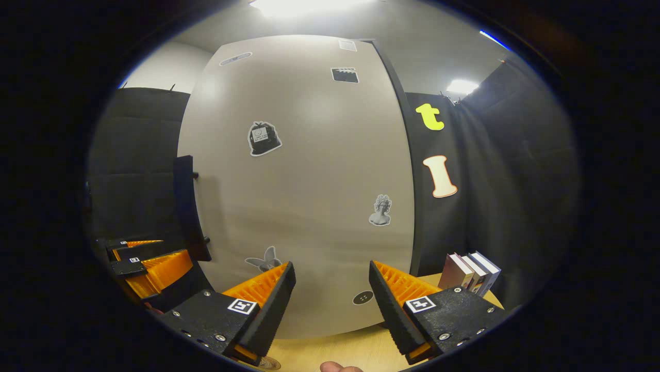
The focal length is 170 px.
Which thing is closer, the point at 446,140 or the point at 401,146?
the point at 401,146

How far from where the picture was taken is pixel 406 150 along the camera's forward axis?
248 millimetres

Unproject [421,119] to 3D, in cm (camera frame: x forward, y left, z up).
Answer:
(97.6, -65.8, 58.1)

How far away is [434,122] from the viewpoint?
94.4 centimetres

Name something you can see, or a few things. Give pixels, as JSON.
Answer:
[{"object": "cabinet door", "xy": [304, 186]}, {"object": "desk", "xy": [356, 349]}]

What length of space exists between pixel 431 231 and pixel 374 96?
830 mm

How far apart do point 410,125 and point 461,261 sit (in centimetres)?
44.2

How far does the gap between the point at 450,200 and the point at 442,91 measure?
120.2 cm

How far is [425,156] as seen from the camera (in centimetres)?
88.7

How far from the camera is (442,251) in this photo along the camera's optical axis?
716 millimetres

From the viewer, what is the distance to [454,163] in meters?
0.826

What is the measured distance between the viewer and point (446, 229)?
2.428ft

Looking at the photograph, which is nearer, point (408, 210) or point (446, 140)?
point (408, 210)

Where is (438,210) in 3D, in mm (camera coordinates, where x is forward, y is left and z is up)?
(777, -601, -127)

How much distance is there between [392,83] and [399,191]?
0.769 feet

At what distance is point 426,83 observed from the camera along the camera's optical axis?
1.085 meters

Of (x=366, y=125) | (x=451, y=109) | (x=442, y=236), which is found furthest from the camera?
(x=451, y=109)

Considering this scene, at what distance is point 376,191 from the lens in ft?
0.759
